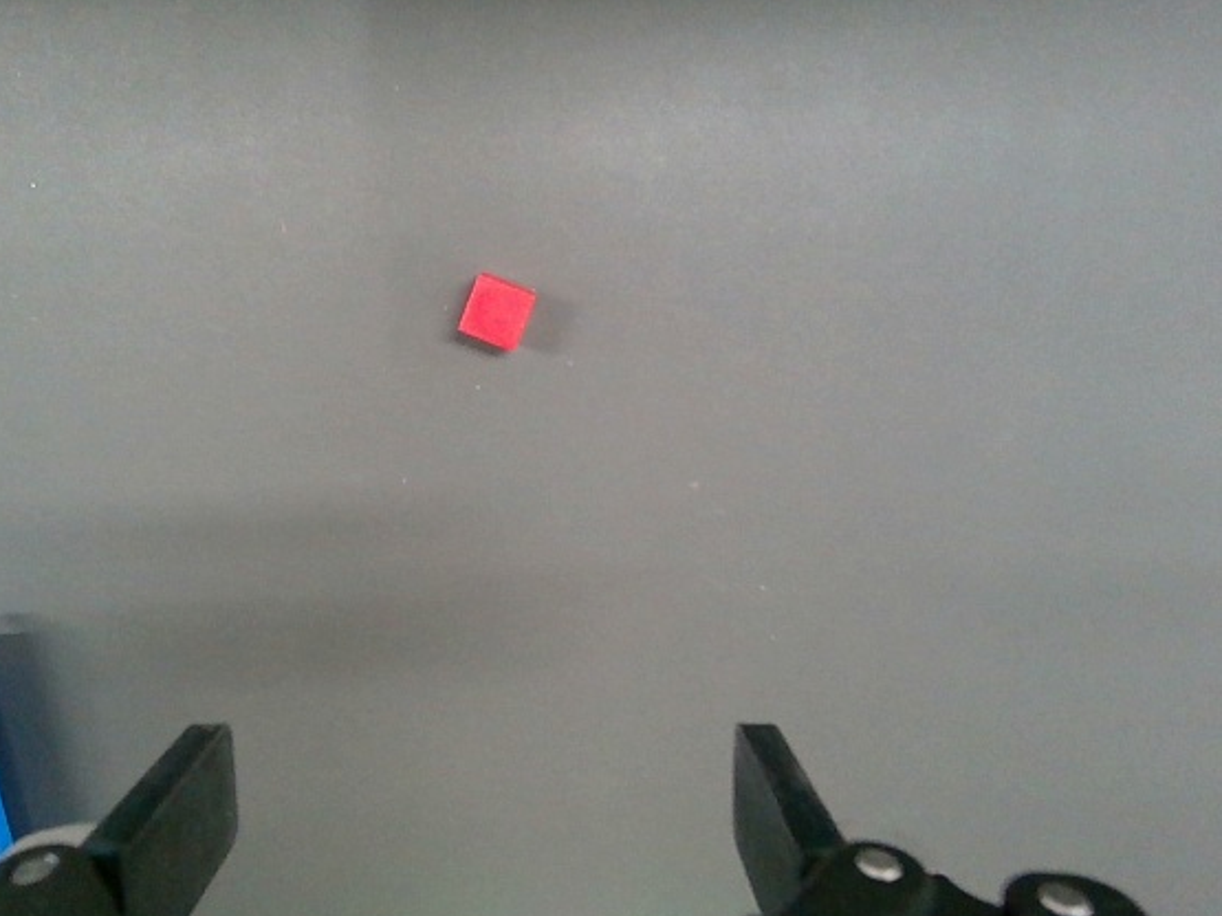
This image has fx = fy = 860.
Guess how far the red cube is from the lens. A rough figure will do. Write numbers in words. five hundred twenty-two millimetres
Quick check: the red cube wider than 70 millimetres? nope
